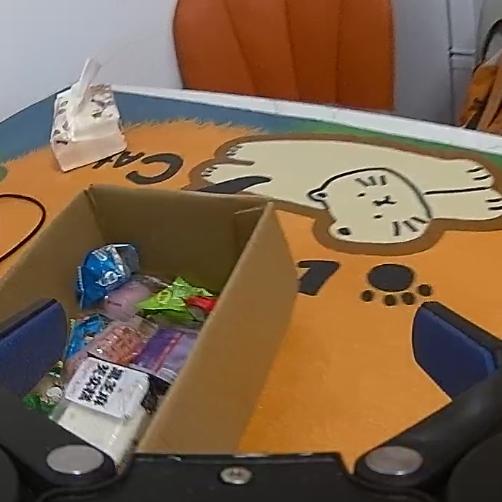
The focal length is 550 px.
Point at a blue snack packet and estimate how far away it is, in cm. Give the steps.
Pixel: (109, 266)
Edges: (76, 290), (134, 247)
Size in pixels = √((134 - 76)² + (290 - 247)²) = 72 px
Real size ≈ 5.5 cm
Distance from the camera = focal length · real size / size in pixels = 550 · 5.5 / 72 = 42.0 cm
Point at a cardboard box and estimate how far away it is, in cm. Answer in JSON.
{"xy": [226, 244], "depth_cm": 37.8}
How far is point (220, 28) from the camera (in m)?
1.167
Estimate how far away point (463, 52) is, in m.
1.105
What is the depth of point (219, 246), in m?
0.382
